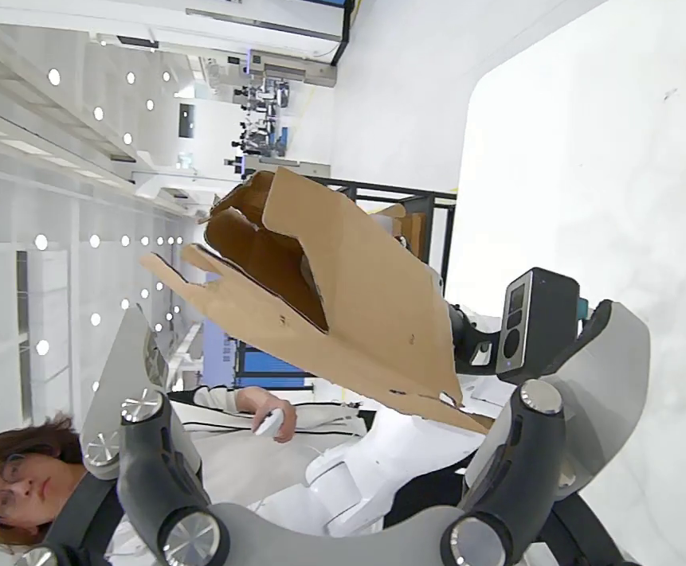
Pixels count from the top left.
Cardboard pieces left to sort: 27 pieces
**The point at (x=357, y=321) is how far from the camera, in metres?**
0.185m

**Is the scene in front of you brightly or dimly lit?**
Brightly lit

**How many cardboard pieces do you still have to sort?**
27 pieces

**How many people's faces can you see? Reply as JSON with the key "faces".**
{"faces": 1}

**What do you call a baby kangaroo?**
A joey

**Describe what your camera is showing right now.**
A torn piece of brown cardboard is held up in a bright white indoor space, with a person wearing glasses at the lower left and gripper parts along the bottom edge.

